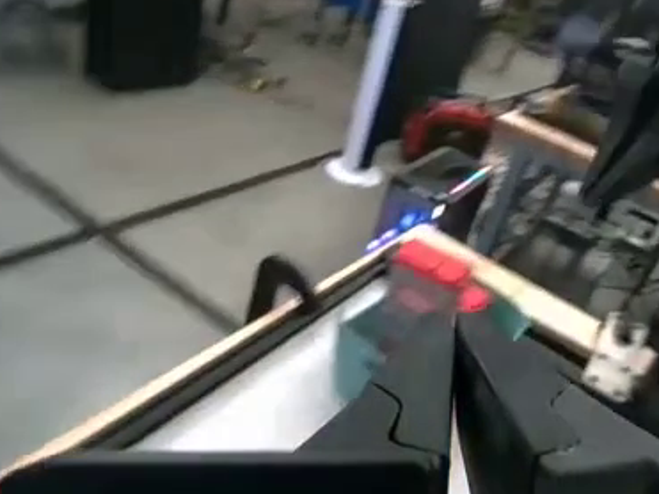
Query: distance from camera to the surface at (349, 77)?
Result: 459 cm
Query: Which is nearer in depth, the surface at (27, 167) or the surface at (222, 429)?
Result: the surface at (222, 429)
Query: Range to the surface at (333, 281)?
Result: 70 cm
